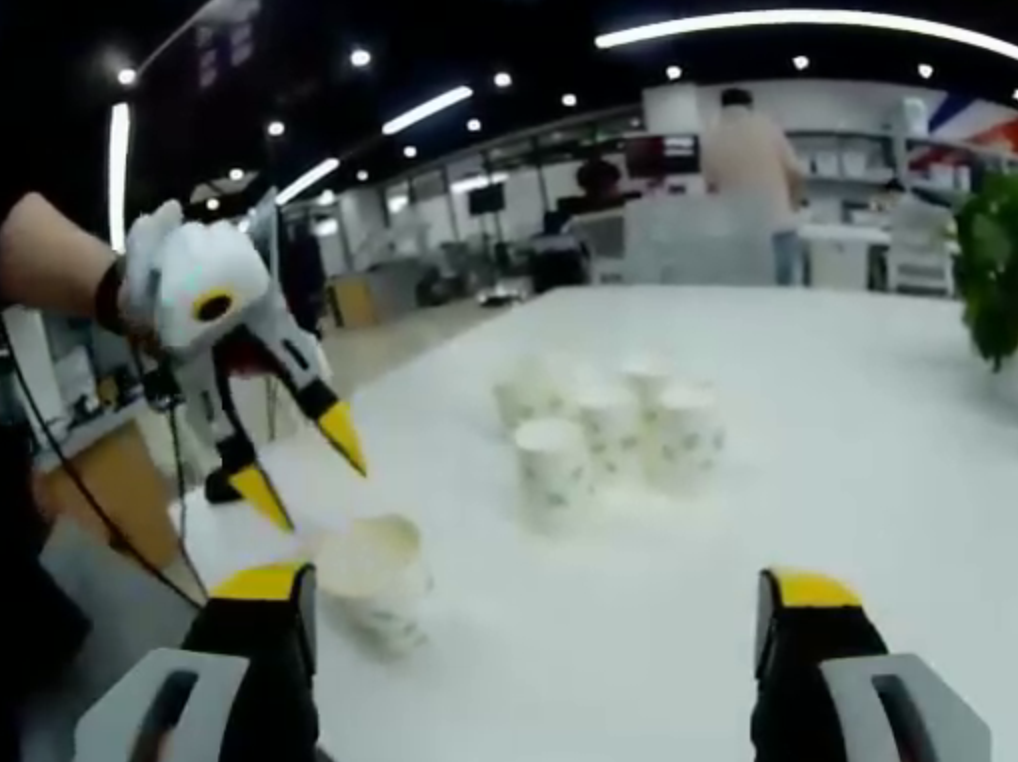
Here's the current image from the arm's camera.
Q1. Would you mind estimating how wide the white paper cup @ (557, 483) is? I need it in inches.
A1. Around 2.2 in.

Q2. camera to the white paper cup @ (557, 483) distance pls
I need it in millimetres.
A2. Around 310 mm.

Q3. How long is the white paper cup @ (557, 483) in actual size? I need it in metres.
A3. Around 0.090 m.

